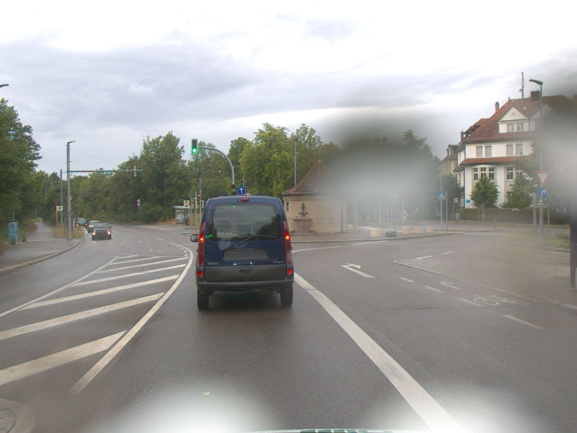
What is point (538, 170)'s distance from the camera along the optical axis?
96.6 feet

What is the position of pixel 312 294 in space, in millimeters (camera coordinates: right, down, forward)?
(458, 1428, 11188)

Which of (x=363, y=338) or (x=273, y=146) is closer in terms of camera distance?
(x=363, y=338)

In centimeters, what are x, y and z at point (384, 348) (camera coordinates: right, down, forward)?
(112, 146, 674)

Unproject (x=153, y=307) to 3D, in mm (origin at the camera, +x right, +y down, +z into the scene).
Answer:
(-2325, 1491, 10153)

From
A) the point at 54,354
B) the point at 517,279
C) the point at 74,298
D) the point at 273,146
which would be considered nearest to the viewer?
the point at 54,354

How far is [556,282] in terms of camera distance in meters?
13.1

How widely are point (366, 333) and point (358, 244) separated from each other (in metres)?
23.0

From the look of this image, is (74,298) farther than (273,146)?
No

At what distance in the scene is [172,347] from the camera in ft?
23.1

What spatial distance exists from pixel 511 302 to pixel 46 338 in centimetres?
767

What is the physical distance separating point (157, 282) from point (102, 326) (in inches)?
242

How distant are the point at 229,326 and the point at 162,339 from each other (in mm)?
1426

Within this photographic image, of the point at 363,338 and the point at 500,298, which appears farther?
the point at 500,298

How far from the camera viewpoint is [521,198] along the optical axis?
2929 inches

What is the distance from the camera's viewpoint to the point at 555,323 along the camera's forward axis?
8.38 m

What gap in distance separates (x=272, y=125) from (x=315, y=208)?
37.0 metres

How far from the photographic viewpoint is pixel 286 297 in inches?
387

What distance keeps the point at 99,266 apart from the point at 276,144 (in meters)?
51.7

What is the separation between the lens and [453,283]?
44.6ft

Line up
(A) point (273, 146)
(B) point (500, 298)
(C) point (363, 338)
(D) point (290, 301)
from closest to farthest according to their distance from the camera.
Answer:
(C) point (363, 338) → (D) point (290, 301) → (B) point (500, 298) → (A) point (273, 146)

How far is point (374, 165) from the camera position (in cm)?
6750

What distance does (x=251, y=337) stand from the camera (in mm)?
7408
